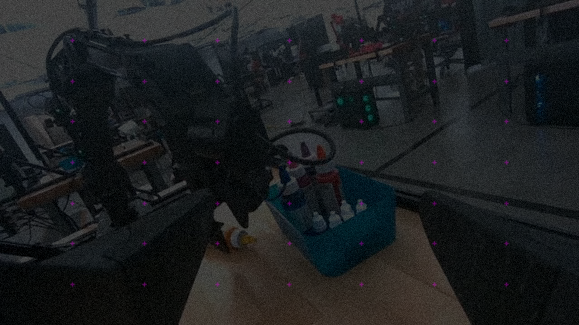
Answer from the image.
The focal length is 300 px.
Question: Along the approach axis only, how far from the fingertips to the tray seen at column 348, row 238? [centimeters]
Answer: 18.5 centimetres

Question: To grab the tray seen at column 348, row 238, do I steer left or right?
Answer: right

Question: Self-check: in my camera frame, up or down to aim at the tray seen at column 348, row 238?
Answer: down

